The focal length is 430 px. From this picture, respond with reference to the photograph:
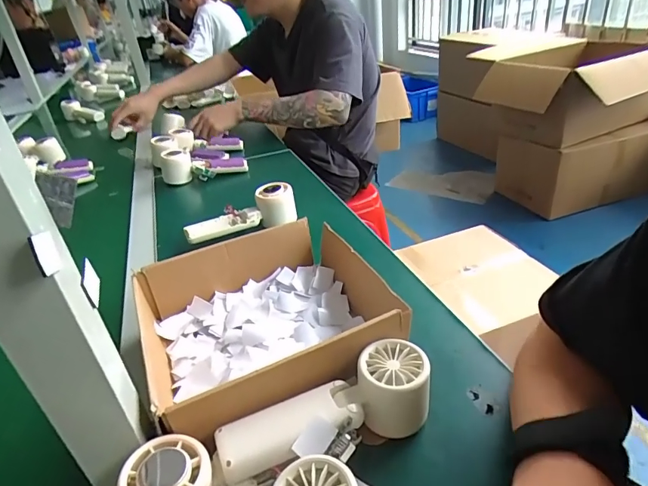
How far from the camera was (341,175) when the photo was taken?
1299 mm

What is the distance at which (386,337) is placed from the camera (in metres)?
0.357

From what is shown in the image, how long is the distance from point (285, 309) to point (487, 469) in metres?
0.237

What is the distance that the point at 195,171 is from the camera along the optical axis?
2.777ft

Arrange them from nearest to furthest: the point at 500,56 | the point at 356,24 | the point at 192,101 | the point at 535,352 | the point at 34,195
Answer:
the point at 34,195, the point at 535,352, the point at 356,24, the point at 192,101, the point at 500,56

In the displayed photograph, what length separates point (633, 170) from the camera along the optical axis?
6.662 ft

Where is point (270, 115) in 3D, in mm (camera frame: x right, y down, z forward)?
(-127, -305, 1036)

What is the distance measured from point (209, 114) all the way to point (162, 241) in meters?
0.484

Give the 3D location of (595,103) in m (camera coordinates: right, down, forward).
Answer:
(1.150, -0.593, 1.838)

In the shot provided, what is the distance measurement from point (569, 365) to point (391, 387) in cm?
12.0

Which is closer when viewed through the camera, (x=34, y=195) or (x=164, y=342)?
(x=34, y=195)

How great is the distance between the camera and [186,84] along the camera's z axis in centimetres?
130.1

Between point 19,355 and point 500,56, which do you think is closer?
point 19,355

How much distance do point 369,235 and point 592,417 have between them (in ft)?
1.288

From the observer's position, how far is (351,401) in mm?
329

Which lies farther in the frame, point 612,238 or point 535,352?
point 612,238

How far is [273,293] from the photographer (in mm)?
490

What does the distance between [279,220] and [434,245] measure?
29.31 inches

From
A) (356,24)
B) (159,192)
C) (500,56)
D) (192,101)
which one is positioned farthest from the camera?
(500,56)

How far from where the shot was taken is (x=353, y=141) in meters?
1.307

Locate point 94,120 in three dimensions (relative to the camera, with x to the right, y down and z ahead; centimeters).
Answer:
(-75.1, -40.2, 142.2)

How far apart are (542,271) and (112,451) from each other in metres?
1.145

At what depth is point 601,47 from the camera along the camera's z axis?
2345mm
